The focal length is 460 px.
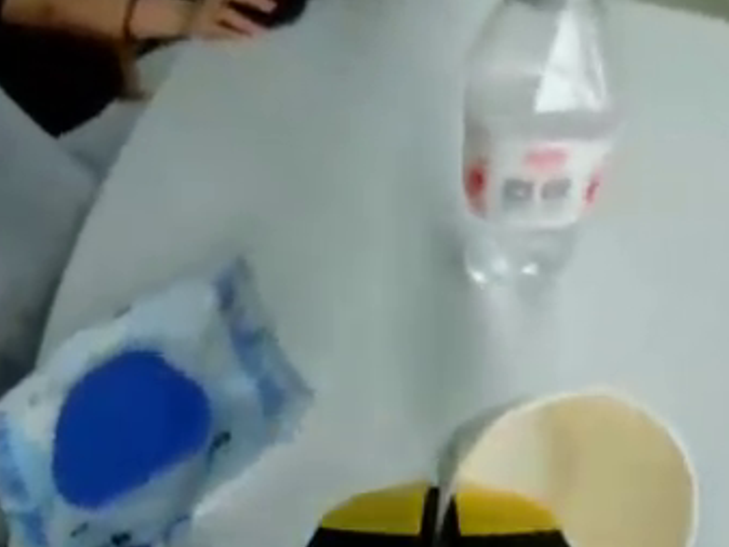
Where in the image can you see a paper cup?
[587, 487]

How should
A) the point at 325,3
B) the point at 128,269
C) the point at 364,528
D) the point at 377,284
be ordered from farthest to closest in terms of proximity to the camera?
the point at 325,3, the point at 128,269, the point at 377,284, the point at 364,528

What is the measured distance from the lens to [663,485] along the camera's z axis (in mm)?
86

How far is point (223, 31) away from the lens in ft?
1.397

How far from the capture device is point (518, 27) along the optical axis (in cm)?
12.1

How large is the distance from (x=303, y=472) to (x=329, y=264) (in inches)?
4.40

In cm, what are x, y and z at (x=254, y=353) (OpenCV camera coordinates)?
(-5.1, 3.6, 20.5)

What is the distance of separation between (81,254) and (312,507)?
0.243 meters

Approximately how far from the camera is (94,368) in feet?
0.744

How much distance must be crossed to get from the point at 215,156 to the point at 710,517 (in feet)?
1.243

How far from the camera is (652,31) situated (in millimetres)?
365

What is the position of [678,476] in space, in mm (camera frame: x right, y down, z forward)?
(76, 51, 86)

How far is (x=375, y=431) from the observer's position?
20.1cm

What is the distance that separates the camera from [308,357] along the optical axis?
0.225 meters

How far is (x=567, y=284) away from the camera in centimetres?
22.6

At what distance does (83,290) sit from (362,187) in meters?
0.203

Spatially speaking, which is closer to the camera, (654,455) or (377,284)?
(654,455)

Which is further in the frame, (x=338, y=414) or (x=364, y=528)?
(x=338, y=414)
